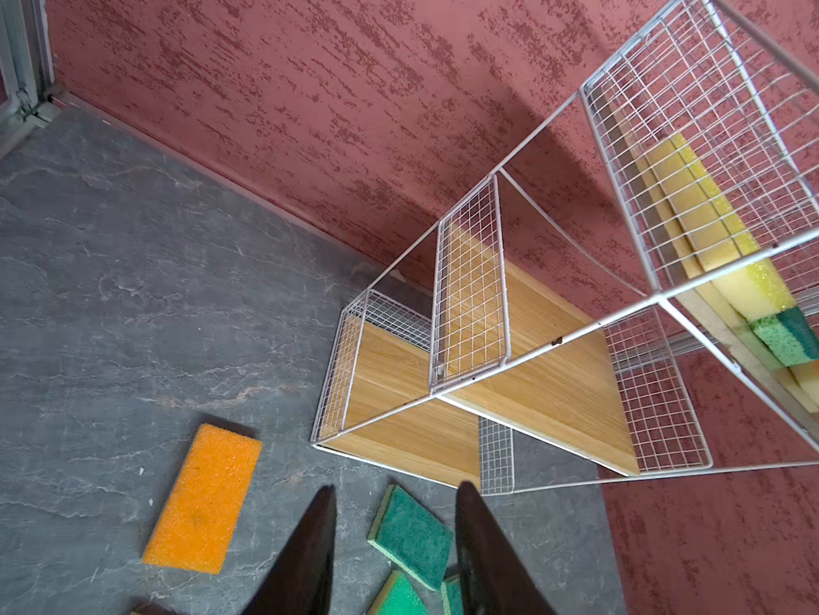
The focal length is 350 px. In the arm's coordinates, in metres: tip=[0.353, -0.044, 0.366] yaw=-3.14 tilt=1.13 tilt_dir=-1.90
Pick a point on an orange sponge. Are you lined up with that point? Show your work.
Orange sponge: at (196, 524)
Spot straight below the gripper: (186, 531)
Offset right in the picture ≈ 0.007 m
Offset up in the picture ≈ 0.006 m
Picture right, in the arm's axes = (cos(yaw), sin(yaw)) = (cos(-3.14), sin(-3.14)) = (-1.000, -0.002)
Picture up, in the arm's axes = (-sin(yaw), cos(yaw)) = (0.002, -1.000)
Move = offset right × picture right + offset up × picture up = 0.007 × (-1.000, -0.002) + 0.006 × (0.002, -1.000) = (-0.007, -0.006) m
Target = tip + move = (0.353, -0.044) + (-0.007, -0.006) = (0.346, -0.050) m
Length of the move = √((-0.007)² + (-0.006)²) = 0.009 m
Lined up (within 0.02 m)? 0.009 < 0.02, so yes
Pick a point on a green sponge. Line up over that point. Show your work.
Green sponge: at (408, 532)
Spot straight below the gripper: (186, 531)
Offset right in the picture ≈ 0.261 m
Offset up in the picture ≈ 0.000 m
Picture right, in the arm's axes = (cos(yaw), sin(yaw)) = (cos(-3.14), sin(-3.14)) = (-1.000, -0.002)
Picture up, in the arm's axes = (-sin(yaw), cos(yaw)) = (0.002, -1.000)
Move = offset right × picture right + offset up × picture up = 0.261 × (-1.000, -0.002) + 0.000 × (0.002, -1.000) = (-0.261, -0.001) m
Target = tip + move = (0.353, -0.044) + (-0.261, -0.001) = (0.092, -0.045) m
Length of the move = √((-0.261)² + (-0.001)²) = 0.261 m
Already lined up (within 0.02 m)? 0.261 ≥ 0.02, so no
